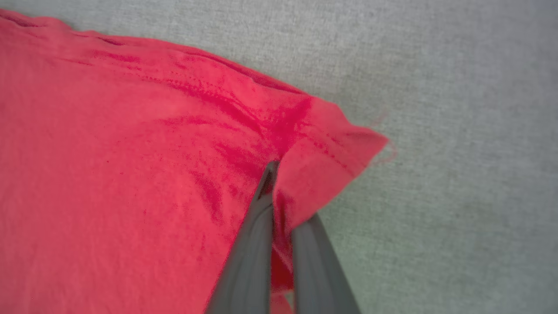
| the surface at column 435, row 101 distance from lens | 12.7 cm |
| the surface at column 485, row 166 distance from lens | 12.5 cm |
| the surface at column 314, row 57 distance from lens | 13.0 cm |
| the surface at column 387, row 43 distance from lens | 13.0 cm |
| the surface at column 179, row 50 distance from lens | 13.2 cm |
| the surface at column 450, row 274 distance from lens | 12.5 cm |
